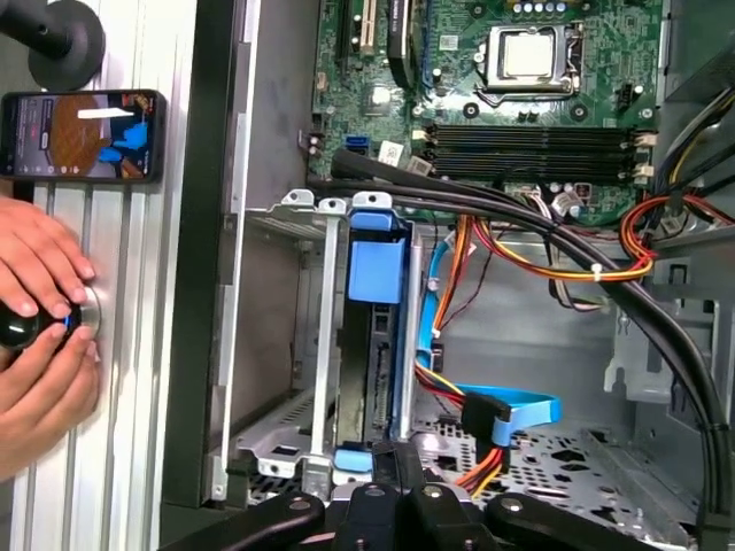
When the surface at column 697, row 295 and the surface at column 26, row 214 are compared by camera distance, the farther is the surface at column 26, row 214.
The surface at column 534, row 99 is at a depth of 32.3cm.
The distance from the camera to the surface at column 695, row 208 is 28.2cm.
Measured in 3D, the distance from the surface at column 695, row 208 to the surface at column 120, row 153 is 43.5cm.
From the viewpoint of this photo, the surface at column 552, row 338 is 33.6cm away.
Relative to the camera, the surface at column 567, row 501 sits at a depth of 22.4cm.
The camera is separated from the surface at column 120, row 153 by 38.6cm.
